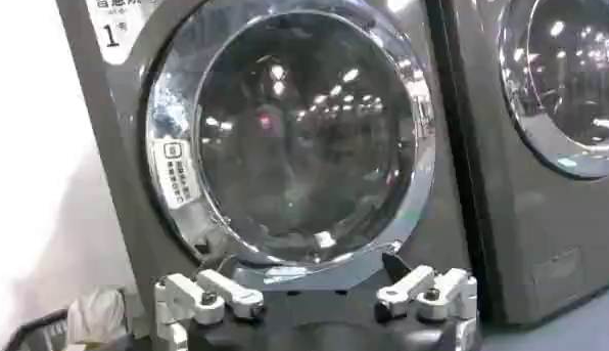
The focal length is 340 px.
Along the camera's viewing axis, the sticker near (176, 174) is 52.4 cm out.
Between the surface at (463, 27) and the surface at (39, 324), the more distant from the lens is the surface at (39, 324).
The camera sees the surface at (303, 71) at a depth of 62.6 cm.
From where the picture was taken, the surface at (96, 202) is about 121.7 cm away.
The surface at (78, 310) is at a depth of 100.7 cm.
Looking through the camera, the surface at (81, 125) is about 121.2 cm away.
